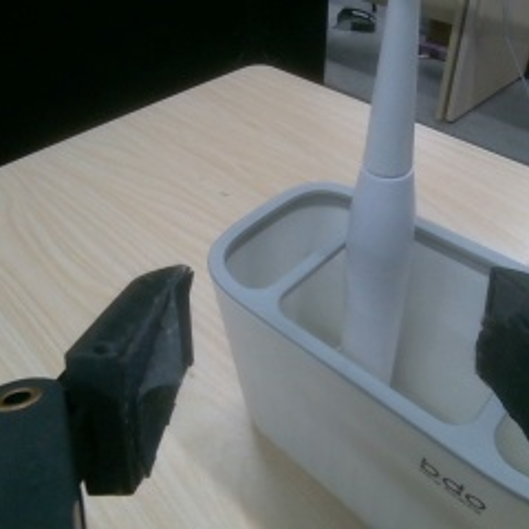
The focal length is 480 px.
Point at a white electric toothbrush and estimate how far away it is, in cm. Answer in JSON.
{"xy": [380, 239], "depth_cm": 15.9}
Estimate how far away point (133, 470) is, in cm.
7.0
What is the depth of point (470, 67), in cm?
157.9
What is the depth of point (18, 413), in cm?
6.0
